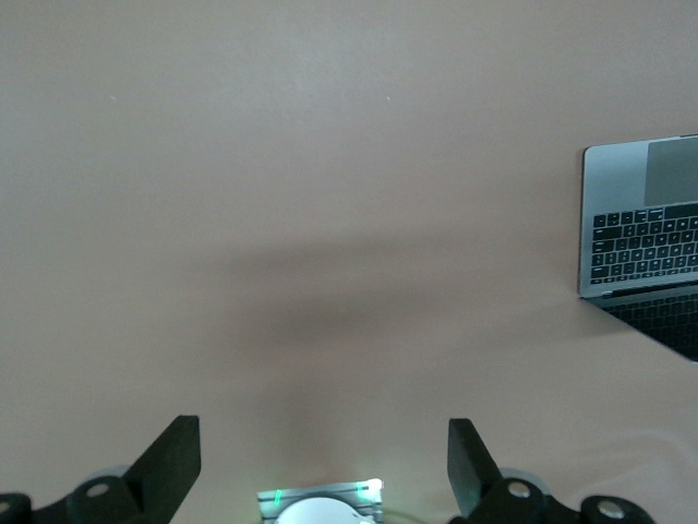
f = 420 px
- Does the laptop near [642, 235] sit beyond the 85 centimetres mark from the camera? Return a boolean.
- False
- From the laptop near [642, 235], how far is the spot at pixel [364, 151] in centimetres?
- About 40.4 centimetres
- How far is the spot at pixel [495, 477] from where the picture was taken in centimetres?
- About 11.4 centimetres
